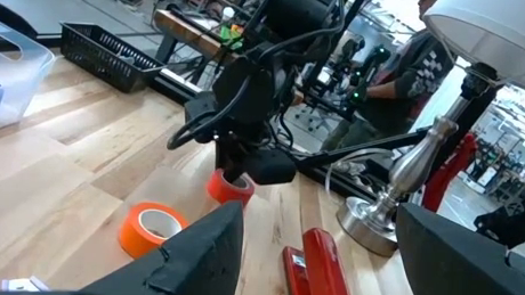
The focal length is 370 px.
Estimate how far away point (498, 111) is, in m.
4.389
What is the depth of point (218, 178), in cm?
50.3
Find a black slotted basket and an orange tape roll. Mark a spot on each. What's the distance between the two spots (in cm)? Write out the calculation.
Black slotted basket: at (94, 48), depth ≈ 60.7 cm
Orange tape roll: at (154, 221), depth ≈ 36.5 cm
Difference in the image plane ≈ 31.0 cm
Depth difference = 60.7 - 36.5 = 24.2 cm
Total distance = √(difference in the image plane² + depth difference²) = √(31.0² + 24.2²) = 39.3 cm
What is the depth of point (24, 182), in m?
0.341
